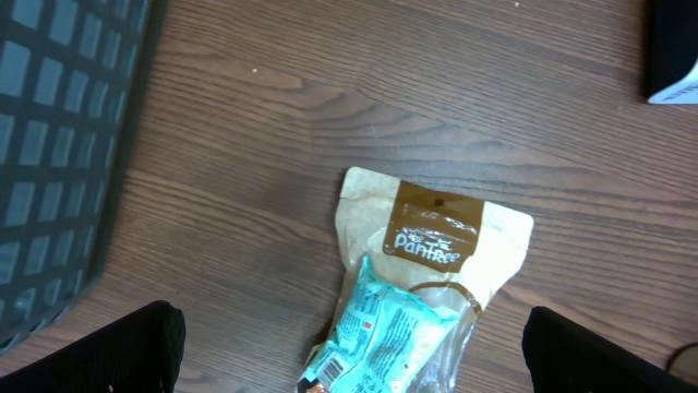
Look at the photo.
lateral correction for the pale green packet at (382,344) = right: 25mm
the white barcode label from gripper fingertips = 216mm
tool-frame up/down offset to the pale green packet at (382,344) = down: 146mm
